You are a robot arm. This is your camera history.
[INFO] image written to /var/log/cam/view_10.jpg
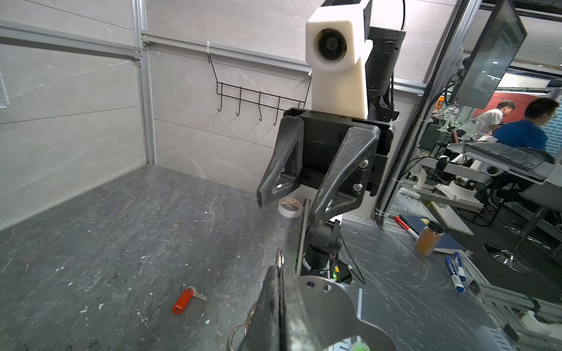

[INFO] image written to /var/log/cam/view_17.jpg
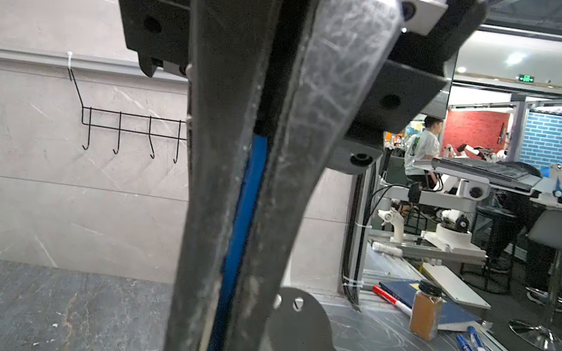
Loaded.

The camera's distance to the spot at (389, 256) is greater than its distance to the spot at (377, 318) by 386 millimetres.
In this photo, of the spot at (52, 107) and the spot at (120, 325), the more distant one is the spot at (52, 107).
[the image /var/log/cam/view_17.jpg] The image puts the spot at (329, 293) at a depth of 836 millimetres.
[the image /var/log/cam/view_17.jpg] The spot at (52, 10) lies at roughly 651 millimetres from the camera.
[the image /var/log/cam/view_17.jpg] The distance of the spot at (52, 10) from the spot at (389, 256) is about 1228 millimetres.
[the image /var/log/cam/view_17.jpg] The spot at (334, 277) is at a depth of 843 millimetres.
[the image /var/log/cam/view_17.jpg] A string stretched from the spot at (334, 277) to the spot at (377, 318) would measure 128 millimetres.
